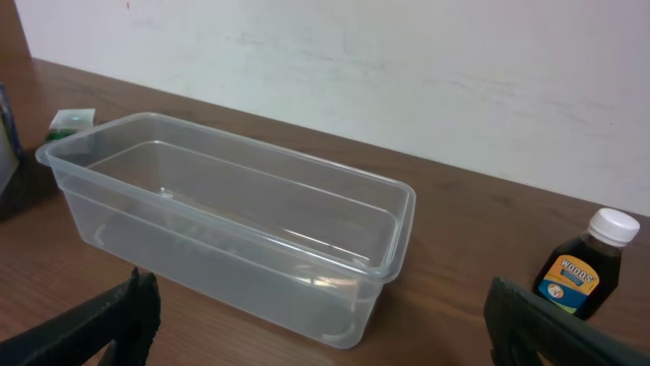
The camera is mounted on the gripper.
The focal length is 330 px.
Operator: Moving left or right — which one takes the gripper away from the container at <276, 206>? Answer in JSON.
Robot: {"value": "right"}
Operator: left or right: the white cap at <614, 227> position relative to gripper in the image? Answer in JSON.
Robot: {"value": "right"}
